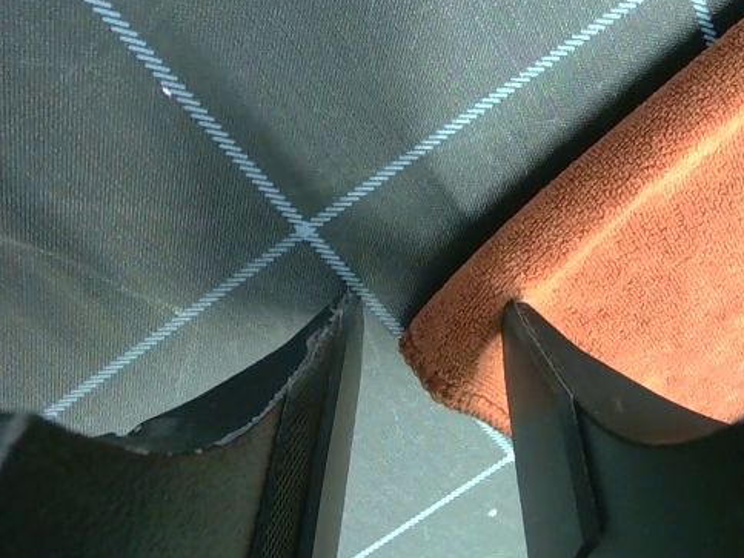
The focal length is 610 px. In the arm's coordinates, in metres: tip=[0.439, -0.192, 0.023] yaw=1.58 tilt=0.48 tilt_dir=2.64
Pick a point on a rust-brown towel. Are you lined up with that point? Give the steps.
Rust-brown towel: pixel (735, 251)
Going straight down, the gripper lands at: (430, 306)
Error right in the picture ≈ 0.089 m
Error up in the picture ≈ 0.003 m
Picture right, in the arm's axes = (cos(yaw), sin(yaw)) = (cos(1.58), sin(1.58)) = (-0.009, 1.000)
Picture up, in the arm's axes = (-sin(yaw), cos(yaw)) = (-1.000, -0.009)
Move = error right × picture right + error up × picture up = 0.089 × (-0.009, 1.000) + 0.003 × (-1.000, -0.009) = (-0.004, 0.089) m
Goal = tip + move = (0.439, -0.192) + (-0.004, 0.089) = (0.435, -0.103) m
Distance to move = √((-0.004)² + 0.089²) = 0.089 m
Lined up (within 0.02 m)? 0.089 ≥ 0.02, so no
